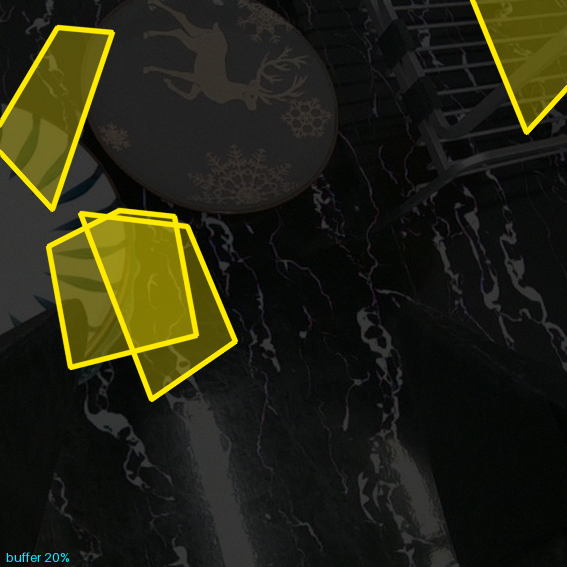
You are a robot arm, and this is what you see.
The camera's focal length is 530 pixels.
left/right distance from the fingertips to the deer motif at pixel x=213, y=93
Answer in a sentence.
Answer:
Measured sideways from the fingers, the position of the deer motif at pixel x=213, y=93 is 0.033 m left.
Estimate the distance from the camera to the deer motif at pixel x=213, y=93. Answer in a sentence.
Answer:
From the lens, the deer motif at pixel x=213, y=93 is about 0.448 m away.
